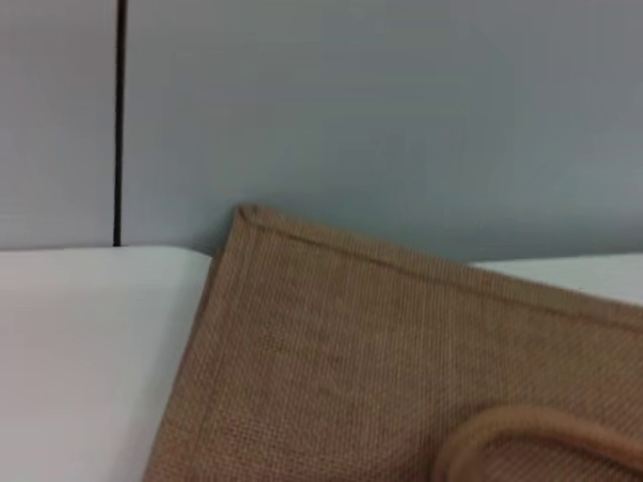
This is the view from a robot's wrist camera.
- Point x=536, y=334 is how far from the camera, in cm? Format: JSON
- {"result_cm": 29.9}
- Point x=119, y=160 is how far from the camera, in cm? Format: JSON
- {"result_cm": 27.4}
- Point x=105, y=50 is how far from the camera, in cm? Format: JSON
- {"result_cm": 23.8}
- Point x=631, y=42 is how far from the camera, in cm? Format: JSON
- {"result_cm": 26.8}
- Point x=328, y=214 is how far from the camera, in cm? Format: JSON
- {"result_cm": 31.8}
